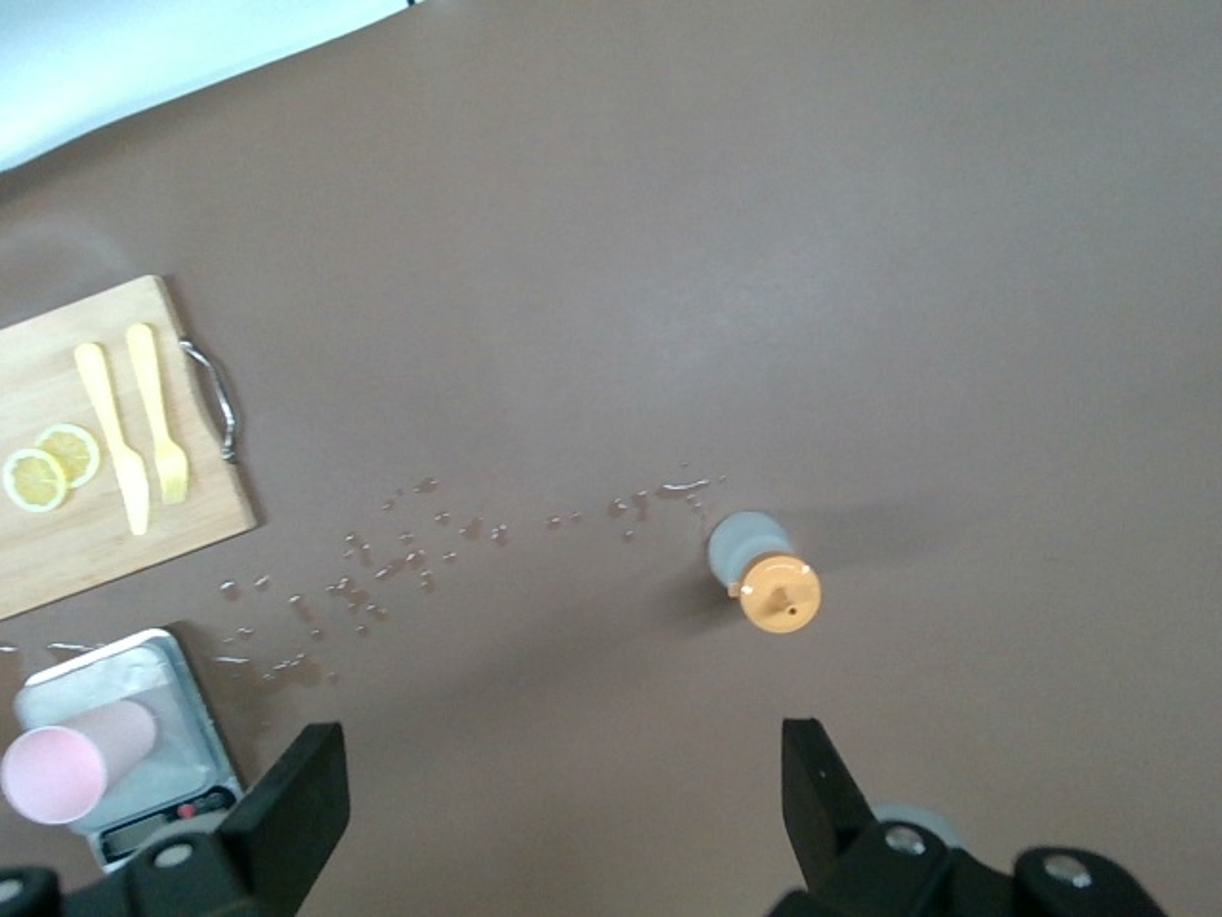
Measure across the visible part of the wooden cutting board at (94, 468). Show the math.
Physical size ≈ 24.1 cm
Opposite edges: (39, 316), (133, 572)
Apparent size = √((133 − 39)² + (572 − 316)²) = 273 px
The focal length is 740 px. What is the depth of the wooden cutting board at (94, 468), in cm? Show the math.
Distance = focal length × physical size ÷ apparent size = 740 × 24.1 ÷ 273 = 65.3 cm
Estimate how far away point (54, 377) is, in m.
0.647
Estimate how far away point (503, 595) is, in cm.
66.5
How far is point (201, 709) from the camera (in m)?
0.656
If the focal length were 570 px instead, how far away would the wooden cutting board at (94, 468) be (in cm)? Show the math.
Distance = focal length × physical size ÷ apparent size = 570 × 24.1 ÷ 273 = 50.3 cm
